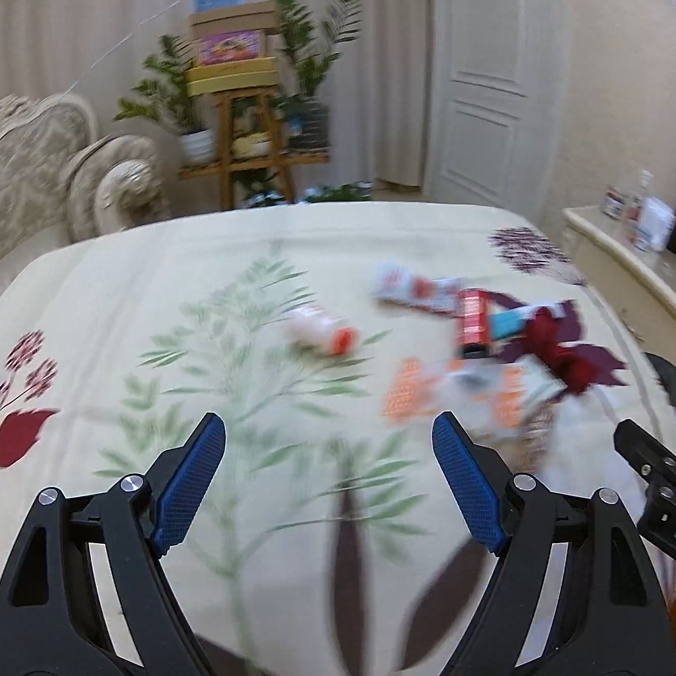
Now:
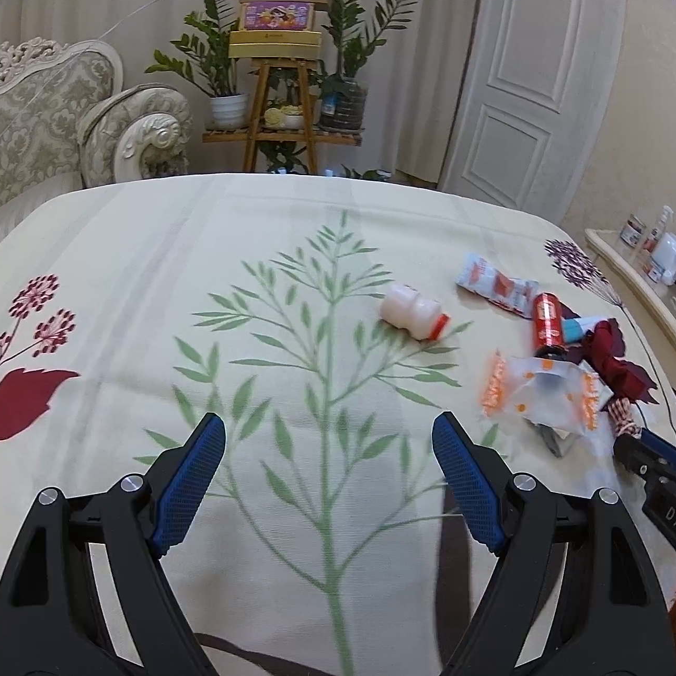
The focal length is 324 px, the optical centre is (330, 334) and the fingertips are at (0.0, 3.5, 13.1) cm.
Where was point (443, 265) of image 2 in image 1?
[365, 278]
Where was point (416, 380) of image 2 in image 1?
[322, 394]
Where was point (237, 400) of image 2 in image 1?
[167, 423]
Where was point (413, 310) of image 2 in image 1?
[314, 329]
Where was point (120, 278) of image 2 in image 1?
[88, 330]
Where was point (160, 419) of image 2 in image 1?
[112, 441]
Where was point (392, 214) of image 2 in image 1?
[323, 235]
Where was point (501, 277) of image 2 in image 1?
[419, 280]
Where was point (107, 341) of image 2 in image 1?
[78, 383]
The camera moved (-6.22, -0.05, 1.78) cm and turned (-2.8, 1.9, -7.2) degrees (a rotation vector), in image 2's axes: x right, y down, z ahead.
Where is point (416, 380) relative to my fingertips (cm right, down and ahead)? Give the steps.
In image 1: (322, 394)
Lens distortion: small
Without the rotation = (322, 394) rotated by (2.8, -1.9, 7.2) degrees = (305, 376)
Parallax in x = 305 - 416 = -111 px
Pixels from centre = 305 - 330 = -25 px
Depth = (focal length * move right - pixels from centre * move ahead) / parallax = (324 * (-6.22) - (-25) * 1.78) / (-111) = (-2015.28 - (-44.5)) / (-111) = -1970.78 / (-111) = 17.8 cm
Right of the camera ~ 4.9 cm
Down from the camera ~ 2.6 cm
Offset = (right, down, depth) - fingertips = (4.9, 2.6, 17.8) - (0.0, 3.5, 13.1) = (4.9, -0.9, 4.7) cm
Between the fingers? no
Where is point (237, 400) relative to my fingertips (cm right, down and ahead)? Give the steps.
In image 1: (167, 423)
Lens distortion: too large to triangulate
Depth ~ 15.0 cm
Right of the camera ~ -4.5 cm
Down from the camera ~ 3.2 cm
Offset = (right, down, depth) - fingertips = (-4.5, 3.2, 15.0) - (0.0, 3.5, 13.1) = (-4.5, -0.3, 1.9) cm
Between the fingers? no
